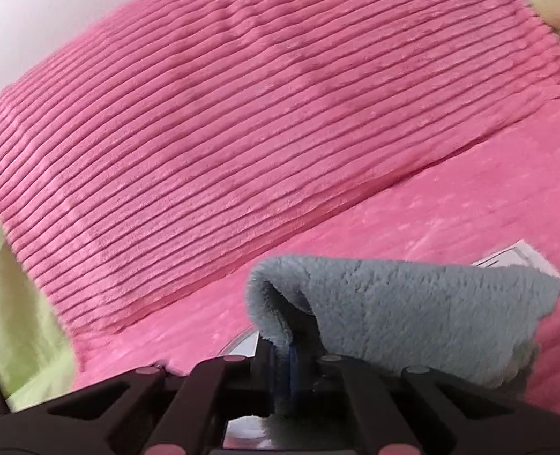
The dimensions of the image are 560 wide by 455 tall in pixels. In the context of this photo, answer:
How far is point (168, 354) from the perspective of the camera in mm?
419

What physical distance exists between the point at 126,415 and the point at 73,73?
21.98 inches

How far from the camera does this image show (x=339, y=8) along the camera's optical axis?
1.482ft

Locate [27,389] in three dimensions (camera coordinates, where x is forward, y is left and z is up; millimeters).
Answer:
(605, 485, -302)

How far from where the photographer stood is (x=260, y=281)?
0.125 m

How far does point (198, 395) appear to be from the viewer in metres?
0.074

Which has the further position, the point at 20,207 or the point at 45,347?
the point at 45,347

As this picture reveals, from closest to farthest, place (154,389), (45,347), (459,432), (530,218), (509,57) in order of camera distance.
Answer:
1. (459,432)
2. (154,389)
3. (530,218)
4. (509,57)
5. (45,347)

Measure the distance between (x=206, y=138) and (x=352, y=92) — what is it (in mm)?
186

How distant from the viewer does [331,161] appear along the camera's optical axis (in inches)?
18.49

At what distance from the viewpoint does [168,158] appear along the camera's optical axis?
0.484 metres

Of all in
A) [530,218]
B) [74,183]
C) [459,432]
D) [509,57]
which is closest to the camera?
[459,432]

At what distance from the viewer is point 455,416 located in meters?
0.064

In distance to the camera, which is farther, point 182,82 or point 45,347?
point 45,347

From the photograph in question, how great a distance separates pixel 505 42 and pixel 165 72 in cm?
44.9

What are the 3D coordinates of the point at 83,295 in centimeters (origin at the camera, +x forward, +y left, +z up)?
(53.7, 29.2, -9.8)

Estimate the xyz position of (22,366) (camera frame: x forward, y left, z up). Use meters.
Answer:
(0.618, 0.496, -0.259)

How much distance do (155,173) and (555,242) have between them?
1.444 ft

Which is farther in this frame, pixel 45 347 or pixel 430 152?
pixel 45 347

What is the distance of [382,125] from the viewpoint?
0.460 metres

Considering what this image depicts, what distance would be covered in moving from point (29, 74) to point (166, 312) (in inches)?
16.92

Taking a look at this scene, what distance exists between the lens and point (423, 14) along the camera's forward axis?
1.443 ft

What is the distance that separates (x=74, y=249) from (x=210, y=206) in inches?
8.59
